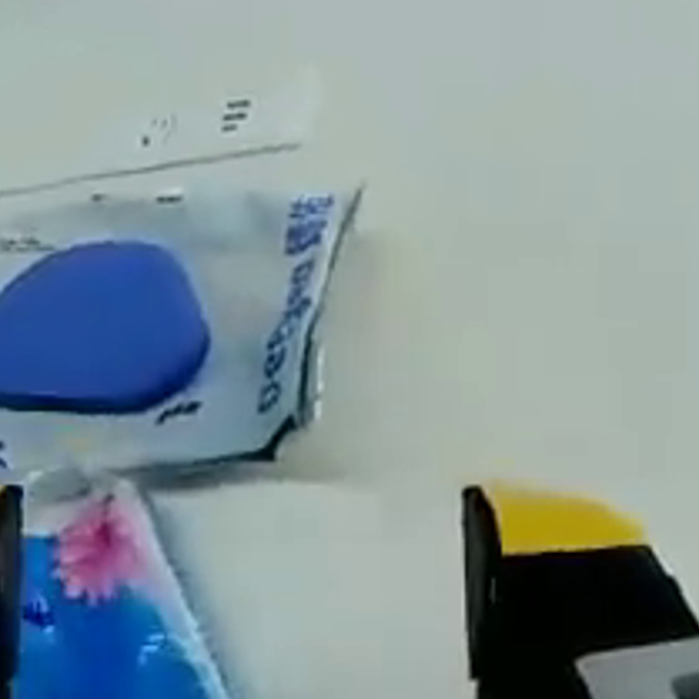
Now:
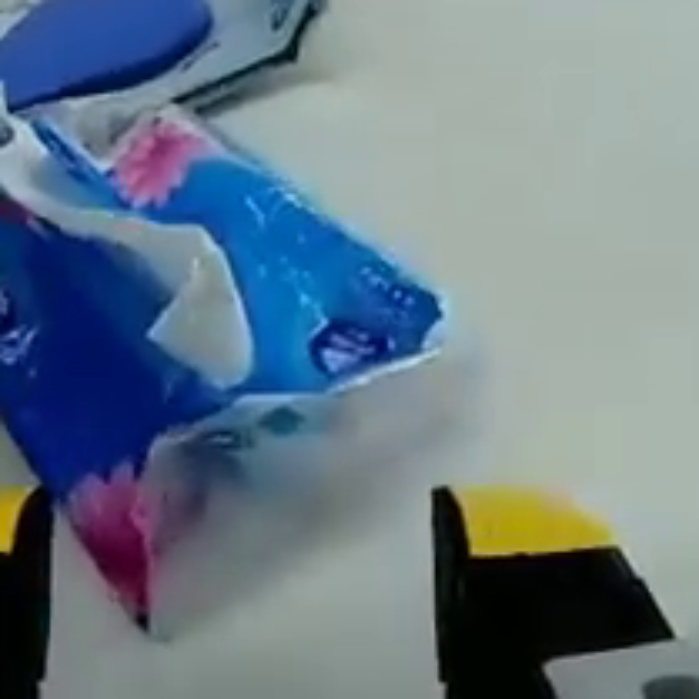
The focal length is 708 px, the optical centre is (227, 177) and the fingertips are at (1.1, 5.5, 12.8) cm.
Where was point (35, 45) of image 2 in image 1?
[24, 322]
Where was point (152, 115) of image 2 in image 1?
[106, 488]
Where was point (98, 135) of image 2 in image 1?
[52, 483]
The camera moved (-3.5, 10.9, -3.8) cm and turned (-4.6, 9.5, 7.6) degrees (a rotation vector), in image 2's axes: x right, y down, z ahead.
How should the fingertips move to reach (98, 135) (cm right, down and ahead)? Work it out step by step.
Same point in image 1: (52, 483)
Lens distortion: too large to triangulate
Depth by eye ≈ 25.6 cm
Right of the camera = (x - centre x) * depth / focal length = (98 - 227) * 25.6 / 708 = -4.7 cm
Down from the camera = (y - centre y) * depth / focal length = (135 - 177) * 25.6 / 708 = -1.5 cm
Offset = (right, down, depth) - fingertips = (-4.7, -1.5, 25.6) - (1.1, 5.5, 12.8) = (-5.8, -7.0, 12.8) cm
Between the fingers? no
